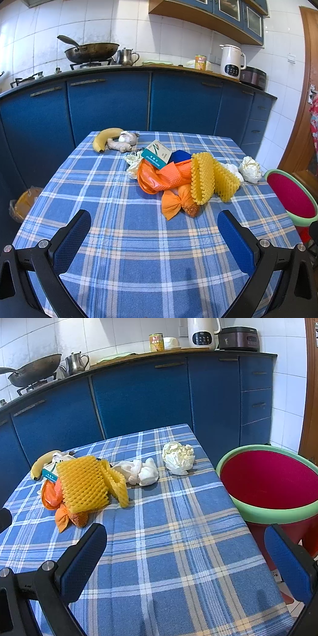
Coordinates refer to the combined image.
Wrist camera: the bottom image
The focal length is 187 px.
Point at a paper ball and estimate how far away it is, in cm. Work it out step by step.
Location: (178, 458)
Edges: (173, 474), (181, 444)
Apparent span = sqrt((181 - 173)**2 + (474 - 444)**2) = 31 px
Actual span ~ 5.8 cm
Distance = focal length * actual span / apparent span = 187 * 5.8 / 31 = 35.0 cm
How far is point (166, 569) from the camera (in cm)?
19.4
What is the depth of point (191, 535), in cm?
23.3
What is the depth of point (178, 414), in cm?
92.4
